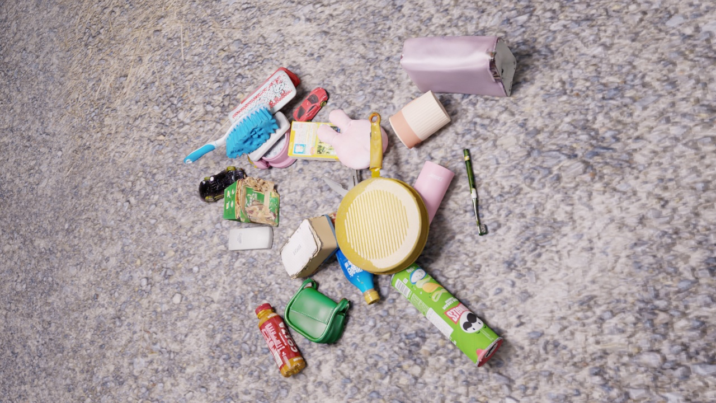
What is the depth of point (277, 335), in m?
1.16
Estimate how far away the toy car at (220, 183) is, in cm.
138.7
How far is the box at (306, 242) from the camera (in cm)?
114.9
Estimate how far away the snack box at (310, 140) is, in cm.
122.7
